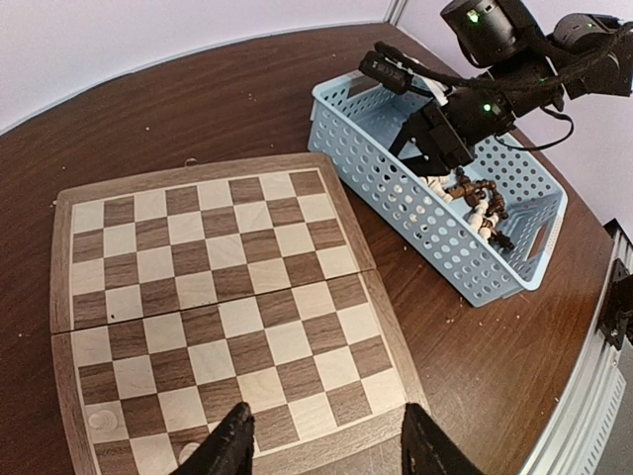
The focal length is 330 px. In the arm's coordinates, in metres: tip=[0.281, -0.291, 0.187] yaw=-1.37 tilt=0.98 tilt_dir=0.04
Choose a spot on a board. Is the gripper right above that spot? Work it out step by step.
Board: pixel (228, 297)
Spot straight below the gripper: (278, 422)
Offset right in the image ≈ -0.045 m
Offset up in the image ≈ 0.093 m
Image right, in the arm's axes = (cos(yaw), sin(yaw)) = (cos(-1.37), sin(-1.37)) = (0.199, -0.980)
Image up, in the arm's axes = (-sin(yaw), cos(yaw)) = (0.980, 0.199)
Move = offset right · image right + offset up · image up = -0.045 · (0.199, -0.980) + 0.093 · (0.980, 0.199) = (0.082, 0.063) m
Target = tip + move = (0.281, -0.291) + (0.082, 0.063) = (0.363, -0.228) m
Distance to move = √(0.082² + 0.063²) = 0.103 m
Lined up (within 0.02 m)? 0.103 ≥ 0.02, so no
